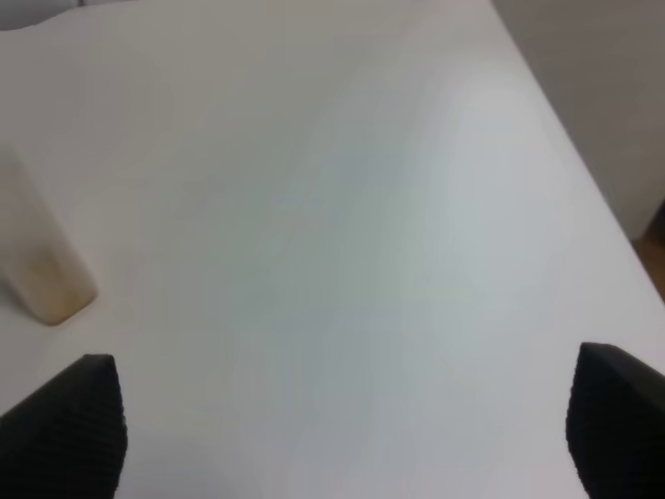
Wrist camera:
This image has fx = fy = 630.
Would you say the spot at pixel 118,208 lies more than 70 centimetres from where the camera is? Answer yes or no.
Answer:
No
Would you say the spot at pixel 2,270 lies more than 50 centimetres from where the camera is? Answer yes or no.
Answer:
No
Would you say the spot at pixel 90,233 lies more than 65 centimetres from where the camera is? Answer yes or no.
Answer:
No
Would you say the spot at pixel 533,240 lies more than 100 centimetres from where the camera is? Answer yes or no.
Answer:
No
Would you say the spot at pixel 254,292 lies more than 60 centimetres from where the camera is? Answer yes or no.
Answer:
No
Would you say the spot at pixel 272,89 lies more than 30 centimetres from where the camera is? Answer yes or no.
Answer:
Yes
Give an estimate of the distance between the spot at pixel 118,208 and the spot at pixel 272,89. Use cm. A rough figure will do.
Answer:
Around 17 centimetres
